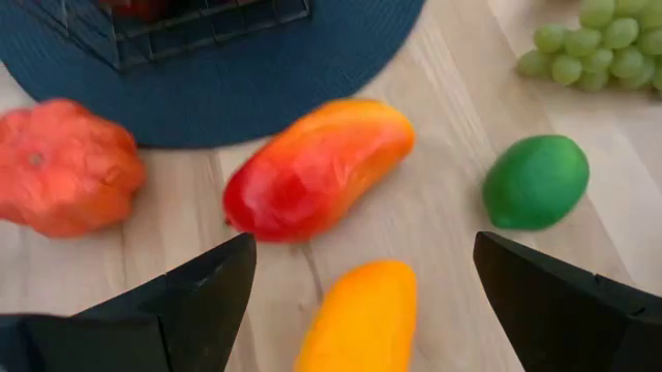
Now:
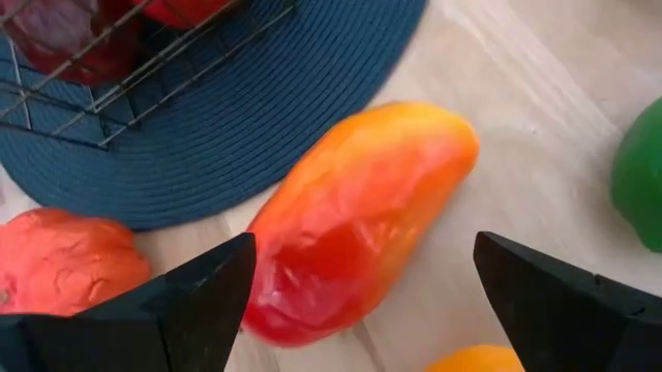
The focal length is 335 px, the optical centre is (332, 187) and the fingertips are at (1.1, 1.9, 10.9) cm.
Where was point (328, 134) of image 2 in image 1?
[321, 107]
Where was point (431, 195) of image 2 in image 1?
[380, 164]
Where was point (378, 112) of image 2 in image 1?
[359, 101]
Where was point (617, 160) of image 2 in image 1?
[491, 173]
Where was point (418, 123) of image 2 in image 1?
[383, 116]
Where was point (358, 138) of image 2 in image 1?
[342, 115]
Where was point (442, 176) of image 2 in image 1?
[389, 153]
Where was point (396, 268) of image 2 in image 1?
[346, 207]
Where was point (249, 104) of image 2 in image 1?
[258, 72]
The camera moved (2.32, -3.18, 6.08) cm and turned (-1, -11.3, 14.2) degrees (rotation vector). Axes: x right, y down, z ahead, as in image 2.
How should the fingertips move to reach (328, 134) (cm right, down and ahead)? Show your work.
Same point in image 1: (321, 107)
Lens distortion: small
Without the rotation = (321, 107) rotated by (1, 11.3, -14.2) degrees = (367, 97)
Disparity in x = 367 − 328 = 39 px
Pixels from centre = 367 − 332 = 35 px
Depth = (focal length × move right − pixels from centre × move ahead) ÷ disparity = (335 × 2.32 − 35 × 6.08) ÷ 39 = (777.2 − 212.8) ÷ 39 = 564.4 ÷ 39 = 14.5 cm
Right of the camera = (x − centre x) × depth ÷ focal length = (328 − 332) × 14.5 ÷ 335 = -0.2 cm
Down from the camera = (y − centre y) × depth ÷ focal length = (134 − 187) × 14.5 ÷ 335 = -2.3 cm
Offset = (right, down, depth) − fingertips = (-0.2, -2.3, 14.5) − (1.1, 1.9, 10.9) = (-1.3, -4.2, 3.6) cm
Between the fingers? no
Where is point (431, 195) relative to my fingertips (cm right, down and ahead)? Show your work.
Same point in image 1: (380, 164)
Lens distortion: small
Without the rotation = (380, 164) rotated by (1, 11.3, -14.2) degrees = (441, 137)
Disparity in y = 137 − 195 = -58 px
Pixels from centre = 137 − 187 = -50 px
Depth = (focal length × move down − pixels from centre × move ahead) ÷ disparity = (335 × (-3.18) − (-50) × 6.08) ÷ (-58) = (-1065.3 − (-304)) ÷ (-58) = -761.3 ÷ (-58) = 13.1 cm
Right of the camera = (x − centre x) × depth ÷ focal length = (431 − 332) × 13.1 ÷ 335 = 3.9 cm
Down from the camera = (y − centre y) × depth ÷ focal length = (195 − 187) × 13.1 ÷ 335 = 0.3 cm
Offset = (right, down, depth) − fingertips = (3.9, 0.3, 13.1) − (1.1, 1.9, 10.9) = (2.8, -1.6, 2.2) cm
Between the fingers? no
